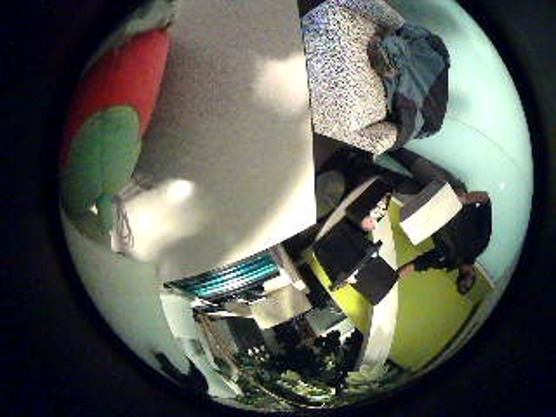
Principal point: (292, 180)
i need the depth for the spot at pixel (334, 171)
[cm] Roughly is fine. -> about 134 centimeters
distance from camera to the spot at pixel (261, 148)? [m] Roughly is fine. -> about 0.10 meters
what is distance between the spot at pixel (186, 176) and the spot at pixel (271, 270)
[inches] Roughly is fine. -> about 12 inches
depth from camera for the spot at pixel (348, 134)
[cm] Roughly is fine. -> about 62 centimeters
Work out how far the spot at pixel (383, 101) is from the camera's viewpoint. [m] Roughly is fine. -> about 0.60 meters
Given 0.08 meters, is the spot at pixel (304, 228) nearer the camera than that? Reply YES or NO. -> NO
